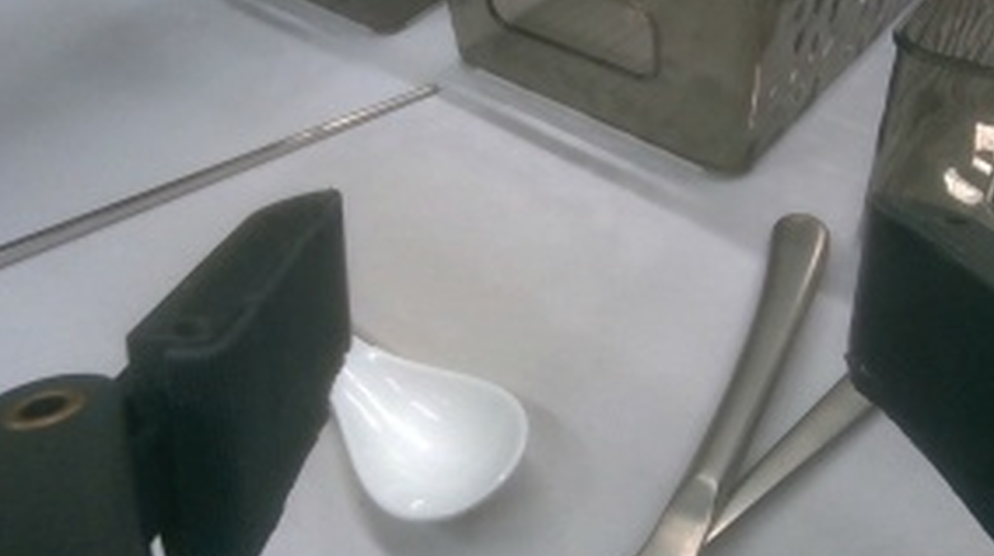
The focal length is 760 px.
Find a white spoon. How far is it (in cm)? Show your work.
Pixel: (425, 435)
Endpoints: (397, 514), (445, 368)
Span in the image = √((445 - 397)² + (514 - 368)²) = 154 px
Actual span ≈ 4.3 cm
Distance = focal length · actual span / span in the image = 760 · 4.3 / 154 = 21.2 cm
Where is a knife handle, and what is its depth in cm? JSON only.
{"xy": [750, 379], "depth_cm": 21.1}
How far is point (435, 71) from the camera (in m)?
0.35
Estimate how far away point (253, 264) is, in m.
0.08
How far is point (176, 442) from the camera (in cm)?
6.5
